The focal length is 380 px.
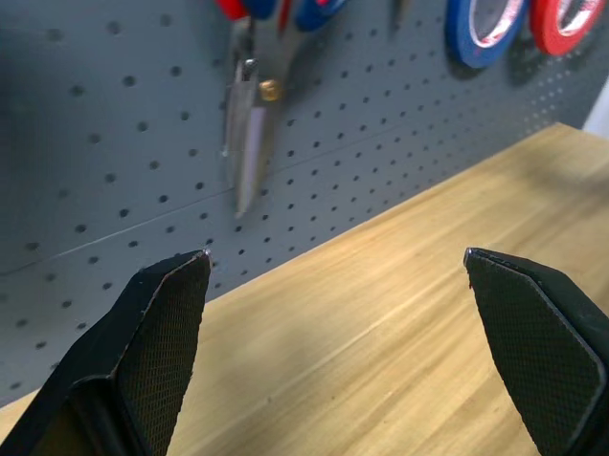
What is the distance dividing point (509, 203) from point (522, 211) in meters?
0.02

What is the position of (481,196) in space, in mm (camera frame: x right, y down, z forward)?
(189, -34, 403)

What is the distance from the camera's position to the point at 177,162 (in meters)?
0.22

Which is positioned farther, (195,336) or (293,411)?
(293,411)

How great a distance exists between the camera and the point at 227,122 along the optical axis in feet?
0.74

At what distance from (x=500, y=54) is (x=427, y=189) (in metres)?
0.14

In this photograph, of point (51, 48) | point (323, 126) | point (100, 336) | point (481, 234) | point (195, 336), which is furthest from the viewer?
point (481, 234)

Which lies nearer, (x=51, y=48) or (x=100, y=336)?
(x=100, y=336)

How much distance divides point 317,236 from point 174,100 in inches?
6.96

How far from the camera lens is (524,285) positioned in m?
0.08

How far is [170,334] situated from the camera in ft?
0.25

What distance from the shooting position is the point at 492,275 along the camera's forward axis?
0.298 feet

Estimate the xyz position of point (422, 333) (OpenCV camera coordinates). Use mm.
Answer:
(86, 77, 276)

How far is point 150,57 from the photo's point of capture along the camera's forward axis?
0.18 m

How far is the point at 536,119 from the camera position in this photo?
0.50 metres

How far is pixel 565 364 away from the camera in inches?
2.57

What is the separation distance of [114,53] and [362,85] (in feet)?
0.55
